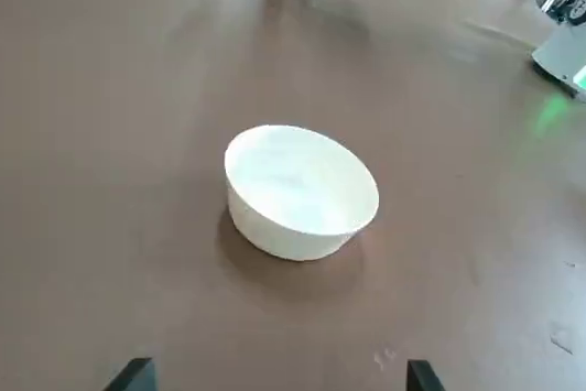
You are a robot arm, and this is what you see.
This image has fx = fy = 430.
How far are you from the white bowl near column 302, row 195? Measure from the fingertips. Use inches. Use a full sentence.
Answer: The white bowl is located 8.5 inches from the end effector's fingertips.
